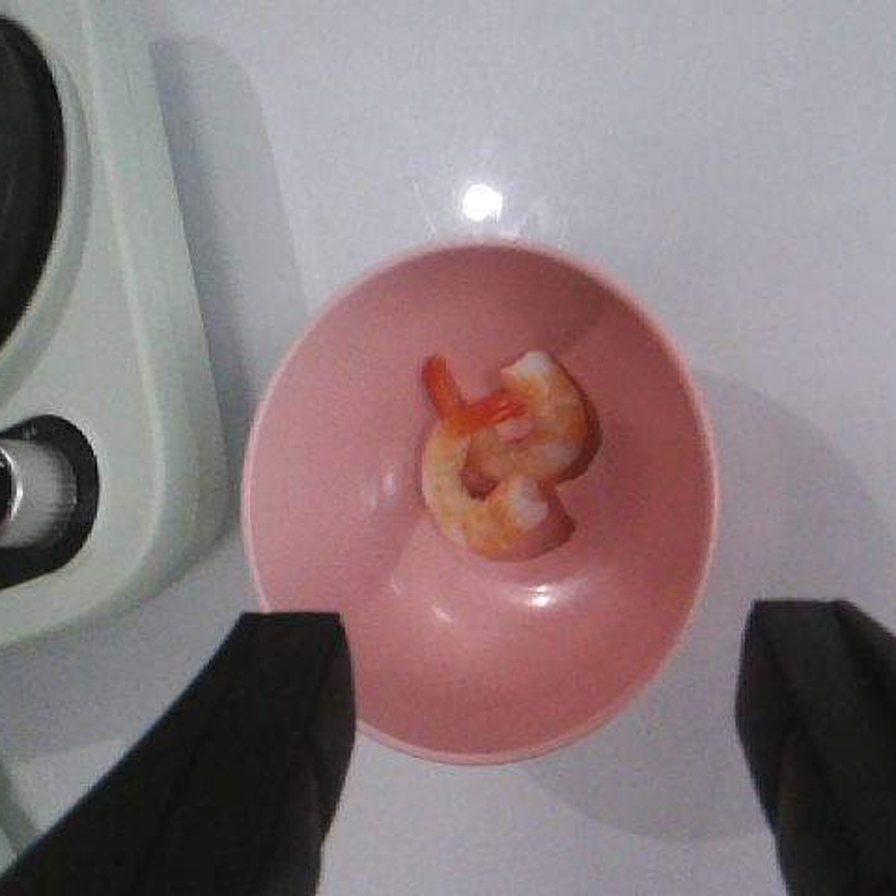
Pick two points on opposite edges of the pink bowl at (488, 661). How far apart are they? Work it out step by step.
Real size ≈ 13.0 cm
Opposite edges: (329, 303), (638, 689)
Apparent size = √((638 - 329)² + (689 - 303)²) = 494 px
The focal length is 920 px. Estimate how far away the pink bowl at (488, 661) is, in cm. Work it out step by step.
Distance = focal length × real size / apparent size = 920 × 13.0 / 494 = 24.2 cm
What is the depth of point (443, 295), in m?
0.254
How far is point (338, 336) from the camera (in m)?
0.258
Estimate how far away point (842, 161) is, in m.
0.265
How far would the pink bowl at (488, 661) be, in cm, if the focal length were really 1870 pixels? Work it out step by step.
Distance = focal length × real size / apparent size = 1870 × 13.0 / 494 = 49.2 cm
